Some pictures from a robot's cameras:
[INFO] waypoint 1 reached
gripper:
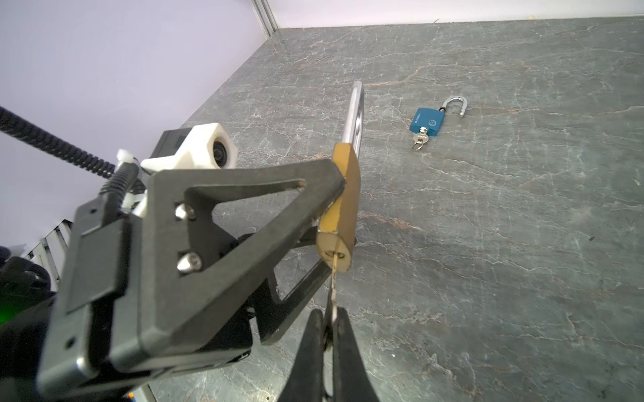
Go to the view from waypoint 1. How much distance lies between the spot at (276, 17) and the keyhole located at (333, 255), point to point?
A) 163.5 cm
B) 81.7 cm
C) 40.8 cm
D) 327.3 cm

B) 81.7 cm

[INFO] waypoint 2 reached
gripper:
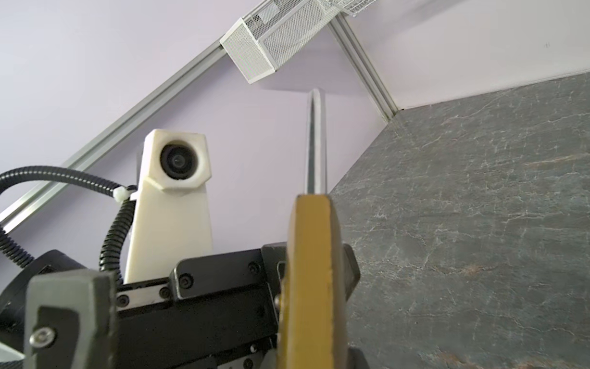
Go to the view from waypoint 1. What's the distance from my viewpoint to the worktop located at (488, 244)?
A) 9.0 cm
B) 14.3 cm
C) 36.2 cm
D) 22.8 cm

D) 22.8 cm

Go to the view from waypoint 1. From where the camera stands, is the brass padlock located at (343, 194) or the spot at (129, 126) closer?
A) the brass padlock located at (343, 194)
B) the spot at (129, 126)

A) the brass padlock located at (343, 194)

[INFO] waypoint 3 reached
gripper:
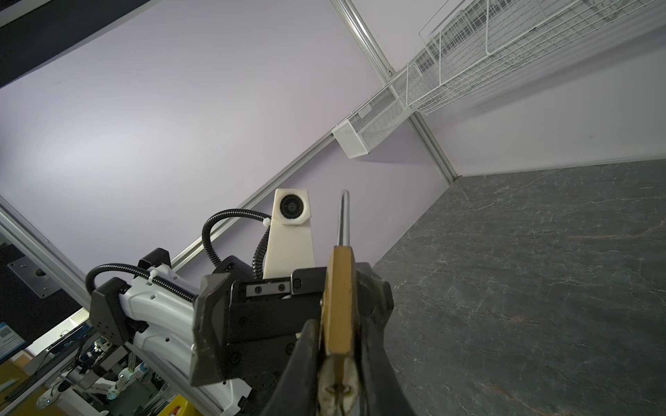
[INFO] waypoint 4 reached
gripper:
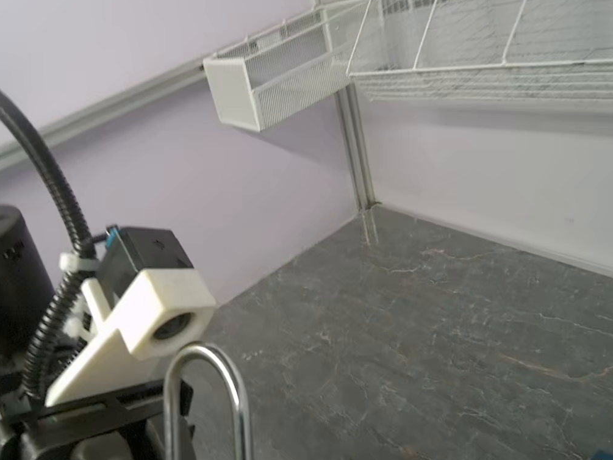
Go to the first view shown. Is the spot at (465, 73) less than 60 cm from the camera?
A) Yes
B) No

A) Yes

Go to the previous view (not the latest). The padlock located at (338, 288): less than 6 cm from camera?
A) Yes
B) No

B) No

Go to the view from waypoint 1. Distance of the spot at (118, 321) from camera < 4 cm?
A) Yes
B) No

B) No

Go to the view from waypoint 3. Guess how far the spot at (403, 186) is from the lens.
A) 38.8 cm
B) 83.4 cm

B) 83.4 cm

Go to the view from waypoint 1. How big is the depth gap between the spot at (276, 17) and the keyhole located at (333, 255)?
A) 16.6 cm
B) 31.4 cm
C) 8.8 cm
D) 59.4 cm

D) 59.4 cm

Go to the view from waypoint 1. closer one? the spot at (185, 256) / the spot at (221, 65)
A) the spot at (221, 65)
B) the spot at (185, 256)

B) the spot at (185, 256)

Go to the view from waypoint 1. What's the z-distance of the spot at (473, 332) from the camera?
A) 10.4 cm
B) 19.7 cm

B) 19.7 cm

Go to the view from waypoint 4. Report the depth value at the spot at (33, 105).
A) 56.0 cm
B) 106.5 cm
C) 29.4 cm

A) 56.0 cm

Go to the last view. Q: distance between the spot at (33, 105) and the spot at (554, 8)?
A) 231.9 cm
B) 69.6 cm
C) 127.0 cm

B) 69.6 cm

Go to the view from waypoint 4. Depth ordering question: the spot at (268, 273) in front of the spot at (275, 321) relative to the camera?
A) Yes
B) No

B) No

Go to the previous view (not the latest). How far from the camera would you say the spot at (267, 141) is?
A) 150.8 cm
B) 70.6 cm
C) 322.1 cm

B) 70.6 cm

